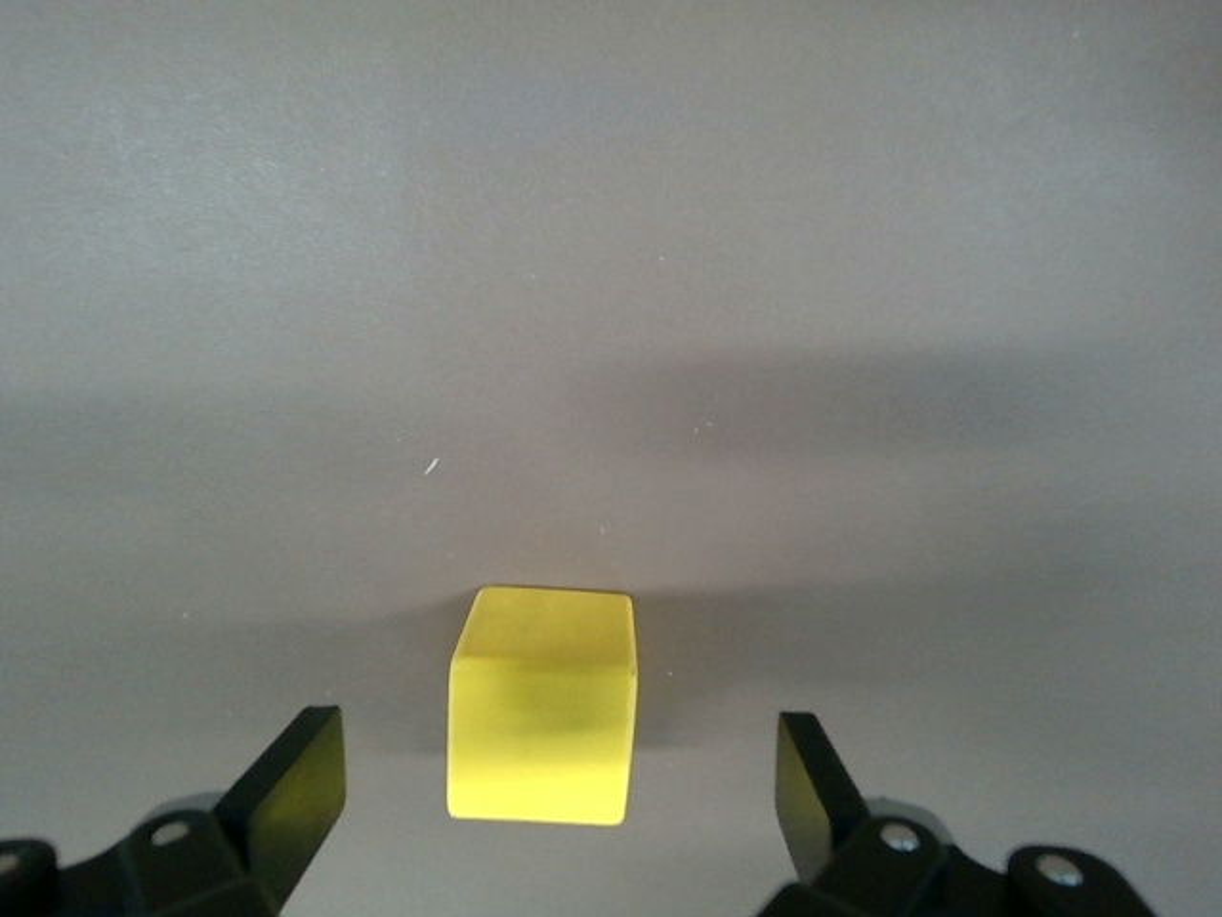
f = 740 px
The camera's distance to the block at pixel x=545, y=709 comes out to 7.7 inches.
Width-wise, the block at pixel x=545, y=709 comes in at 2.0 inches.
